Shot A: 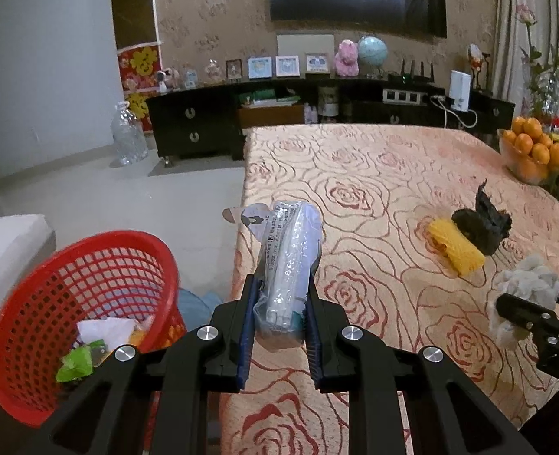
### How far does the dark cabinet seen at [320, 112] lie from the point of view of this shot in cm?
Measured from the camera, the dark cabinet seen at [320, 112] is 148.4 cm away.

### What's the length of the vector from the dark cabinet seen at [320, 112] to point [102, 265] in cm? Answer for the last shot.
Measured point to point, the dark cabinet seen at [320, 112] and point [102, 265] are 150.1 cm apart.

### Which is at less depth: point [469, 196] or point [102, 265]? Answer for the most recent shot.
Comparing point [469, 196] and point [102, 265], the smaller distance from the camera belongs to point [102, 265].

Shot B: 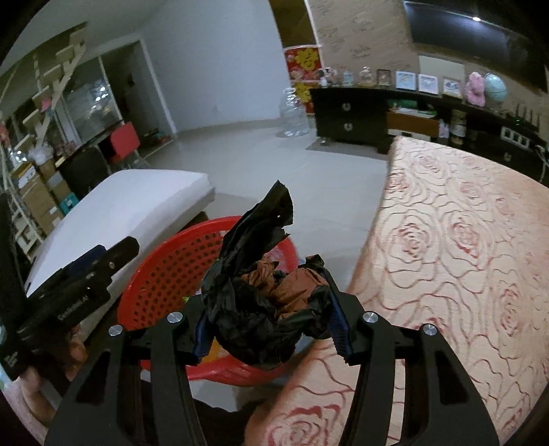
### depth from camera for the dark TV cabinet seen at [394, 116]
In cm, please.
The depth of the dark TV cabinet seen at [394, 116] is 101.4 cm.

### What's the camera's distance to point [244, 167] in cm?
Point [244, 167] sits 148.0 cm from the camera.

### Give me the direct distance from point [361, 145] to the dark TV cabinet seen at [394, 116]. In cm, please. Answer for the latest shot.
The actual distance between point [361, 145] and the dark TV cabinet seen at [394, 116] is close to 35.5 cm.

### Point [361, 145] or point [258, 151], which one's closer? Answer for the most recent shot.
The nearer to the camera, of point [258, 151] and point [361, 145], is point [361, 145].

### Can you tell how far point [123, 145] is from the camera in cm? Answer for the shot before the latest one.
From where the picture was taken, point [123, 145] is about 154.8 cm away.

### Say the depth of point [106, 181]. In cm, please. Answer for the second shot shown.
The estimated depth of point [106, 181] from the camera is 74.9 cm.

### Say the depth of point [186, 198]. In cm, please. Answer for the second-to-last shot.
The camera sees point [186, 198] at a depth of 118.3 cm.

